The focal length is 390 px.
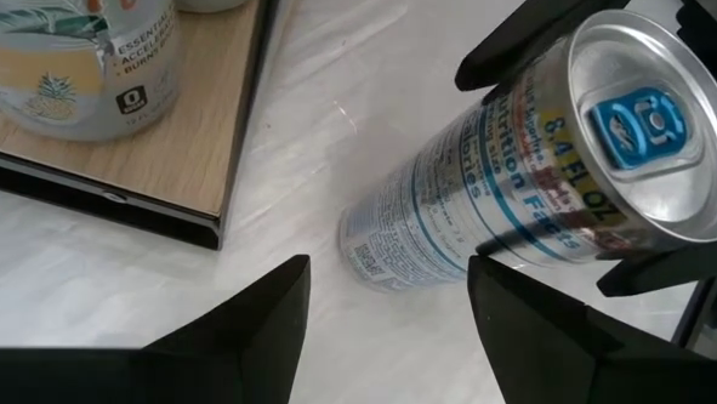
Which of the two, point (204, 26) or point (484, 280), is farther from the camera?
point (204, 26)

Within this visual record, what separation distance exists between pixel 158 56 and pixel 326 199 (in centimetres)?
10.7

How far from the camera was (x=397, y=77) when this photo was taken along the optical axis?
0.23 meters

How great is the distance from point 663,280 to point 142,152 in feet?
0.51

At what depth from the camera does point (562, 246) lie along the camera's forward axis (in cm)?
9.3

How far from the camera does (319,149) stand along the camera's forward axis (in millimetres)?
201

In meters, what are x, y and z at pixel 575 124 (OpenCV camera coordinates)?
(0.043, -0.016, 0.079)

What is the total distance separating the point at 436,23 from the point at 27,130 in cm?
22.7

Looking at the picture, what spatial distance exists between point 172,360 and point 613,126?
0.09 m

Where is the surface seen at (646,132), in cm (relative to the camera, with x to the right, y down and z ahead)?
(6.4, -1.5, 8.7)

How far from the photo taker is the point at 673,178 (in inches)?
3.52

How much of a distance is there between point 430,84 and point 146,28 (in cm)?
17.8

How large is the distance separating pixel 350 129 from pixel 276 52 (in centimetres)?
5.6

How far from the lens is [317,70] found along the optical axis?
8.39 inches

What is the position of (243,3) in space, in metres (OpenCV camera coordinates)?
(-0.045, -0.078, 0.153)

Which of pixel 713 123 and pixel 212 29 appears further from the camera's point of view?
pixel 212 29

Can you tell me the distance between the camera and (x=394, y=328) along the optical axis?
190mm

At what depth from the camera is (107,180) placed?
12.0 cm

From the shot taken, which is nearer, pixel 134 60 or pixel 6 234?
pixel 134 60

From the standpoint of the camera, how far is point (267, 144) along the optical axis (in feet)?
0.63

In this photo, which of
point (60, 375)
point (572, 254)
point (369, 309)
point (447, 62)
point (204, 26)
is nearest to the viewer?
point (60, 375)

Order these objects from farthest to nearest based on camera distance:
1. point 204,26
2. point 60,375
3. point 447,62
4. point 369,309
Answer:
point 447,62
point 369,309
point 204,26
point 60,375

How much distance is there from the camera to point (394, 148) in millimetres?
218
